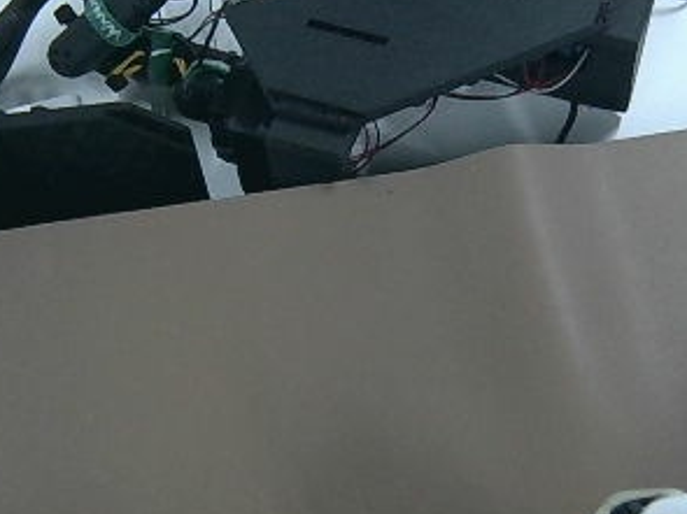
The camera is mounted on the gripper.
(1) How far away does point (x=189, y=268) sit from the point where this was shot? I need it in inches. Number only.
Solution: 24.1
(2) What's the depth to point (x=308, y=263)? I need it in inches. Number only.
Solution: 24.1
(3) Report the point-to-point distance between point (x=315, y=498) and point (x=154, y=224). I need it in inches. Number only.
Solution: 7.3
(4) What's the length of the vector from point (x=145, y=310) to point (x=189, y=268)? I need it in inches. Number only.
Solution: 1.4
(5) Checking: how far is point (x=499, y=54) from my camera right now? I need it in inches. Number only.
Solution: 25.2
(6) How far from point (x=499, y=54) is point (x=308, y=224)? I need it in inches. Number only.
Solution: 5.9
